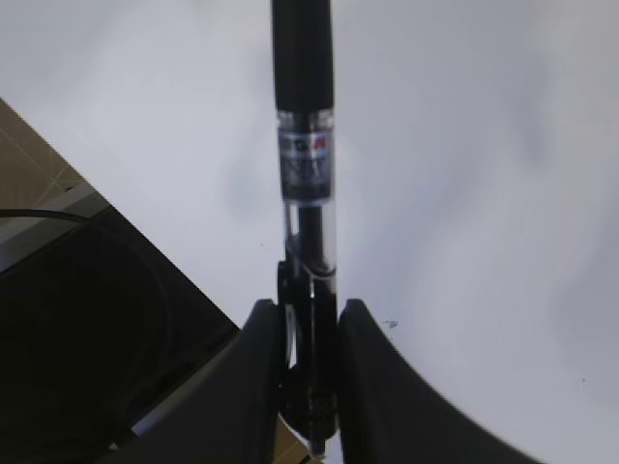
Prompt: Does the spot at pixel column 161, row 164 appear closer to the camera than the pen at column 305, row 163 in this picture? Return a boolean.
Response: false

